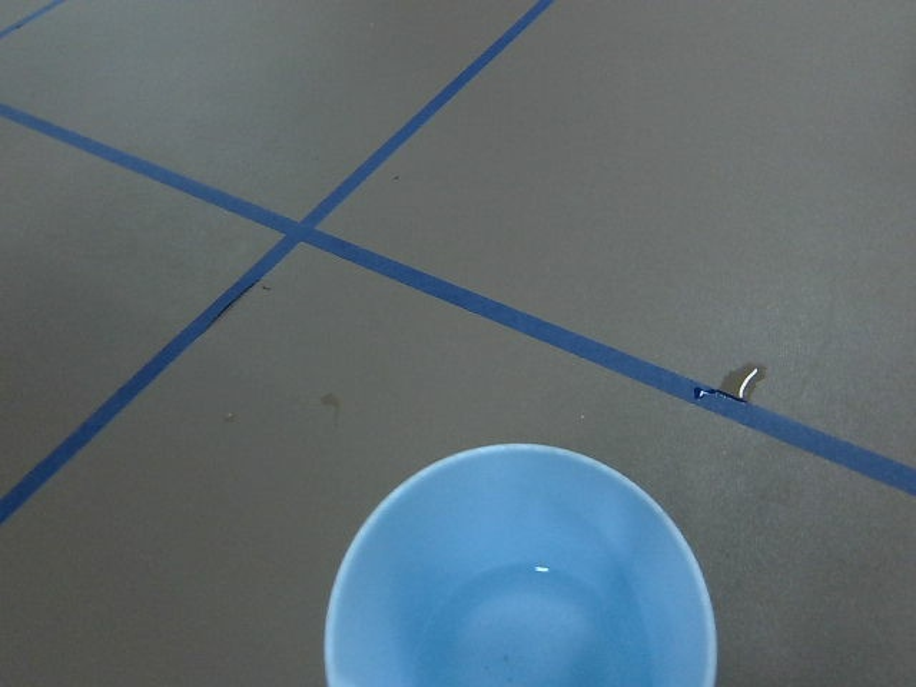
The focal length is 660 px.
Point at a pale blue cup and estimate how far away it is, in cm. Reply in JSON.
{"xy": [520, 566], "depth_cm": 19.4}
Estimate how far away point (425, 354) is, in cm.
28.0
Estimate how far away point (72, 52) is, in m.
0.503
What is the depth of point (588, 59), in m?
0.405
